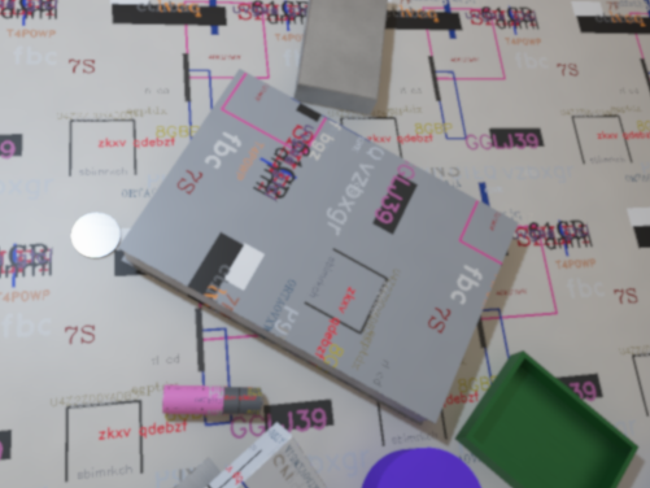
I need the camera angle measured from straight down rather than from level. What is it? 21 degrees
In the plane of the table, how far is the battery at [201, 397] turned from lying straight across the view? 0 degrees
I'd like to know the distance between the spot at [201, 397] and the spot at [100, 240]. 10.4 centimetres
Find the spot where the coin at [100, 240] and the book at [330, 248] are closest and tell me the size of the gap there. 0.6 centimetres
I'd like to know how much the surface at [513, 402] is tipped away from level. 0 degrees
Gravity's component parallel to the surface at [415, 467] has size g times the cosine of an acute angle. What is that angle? 90 degrees
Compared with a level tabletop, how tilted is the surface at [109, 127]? 0 degrees
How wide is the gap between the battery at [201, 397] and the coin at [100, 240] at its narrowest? 7.9 centimetres
